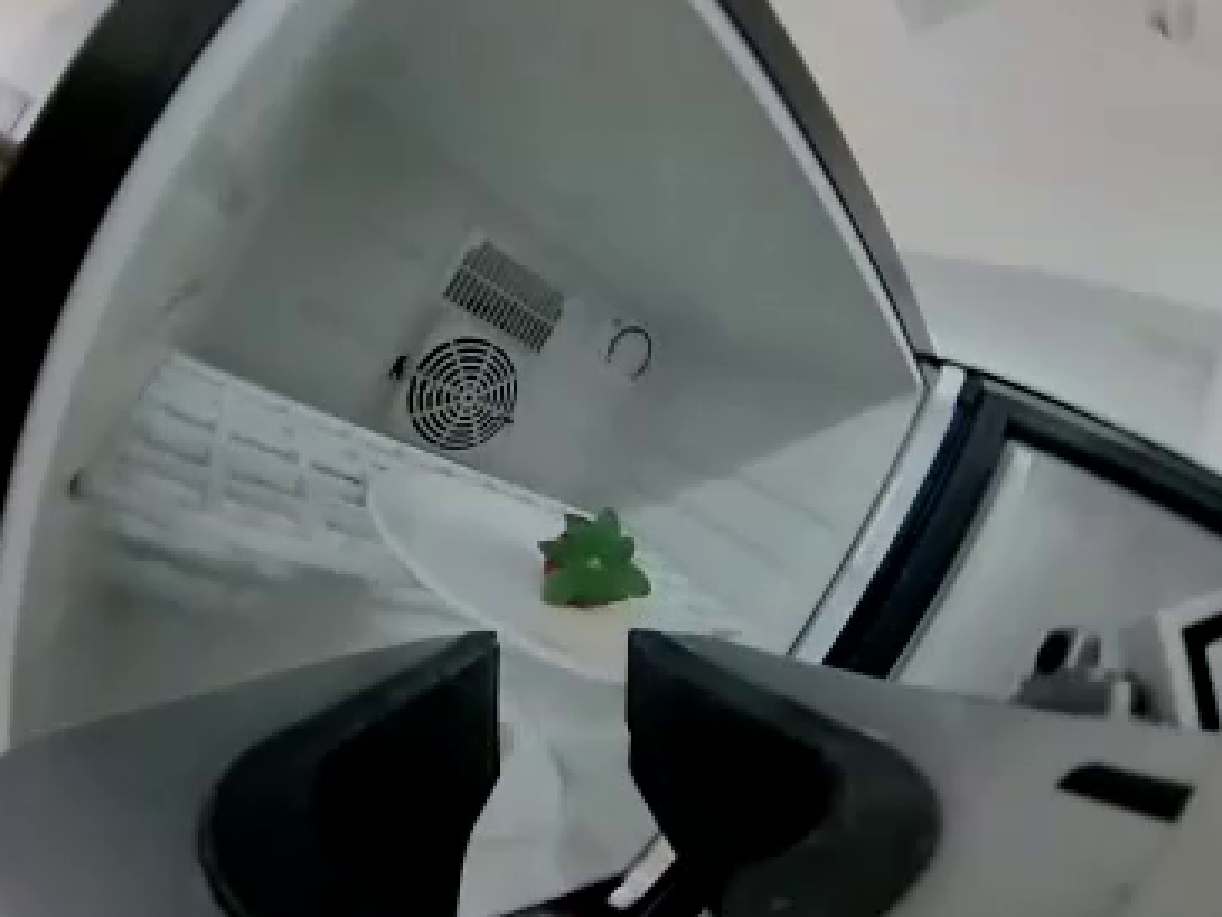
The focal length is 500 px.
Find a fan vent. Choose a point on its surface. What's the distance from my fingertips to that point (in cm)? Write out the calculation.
Where the fingertips would meet: at (603, 627), depth ≈ 11.0 cm
Fan vent: at (464, 394), depth ≈ 33.5 cm
Ahead = object depth - fingertip depth = 33.5 - 11.0 = 22.5 cm
Right of the fingertips ≈ -7.8 cm
Down from the fingertips ≈ -5.3 cm
Straight-line distance = √(ahead² + right² + down²) = √(22.5² + (-7.8)² + (-5.3)²) = 24.4 cm
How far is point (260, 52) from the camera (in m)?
0.075
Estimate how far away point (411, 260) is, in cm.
29.6
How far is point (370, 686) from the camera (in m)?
0.071
